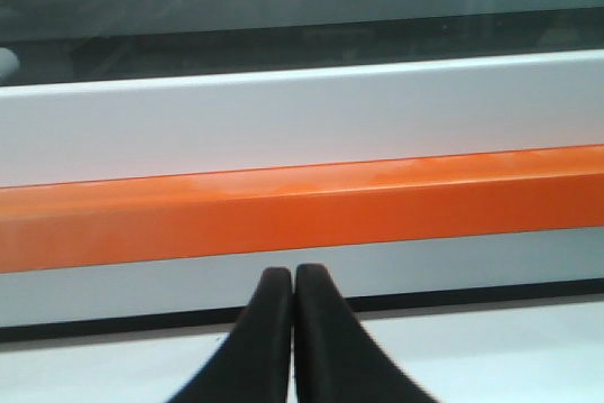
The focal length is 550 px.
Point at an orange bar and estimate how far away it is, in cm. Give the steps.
Pixel: (307, 205)
Opposite edges: (303, 166), (309, 245)
Span in pixels = √((309 - 303)² + (245 - 166)²) = 79 px
True span ≈ 3.0 cm
Depth = focal length × true span / span in pixels = 550 × 3.0 / 79 = 20.9 cm
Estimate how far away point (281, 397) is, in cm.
6.9
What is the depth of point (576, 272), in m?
0.236
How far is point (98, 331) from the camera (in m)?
0.232
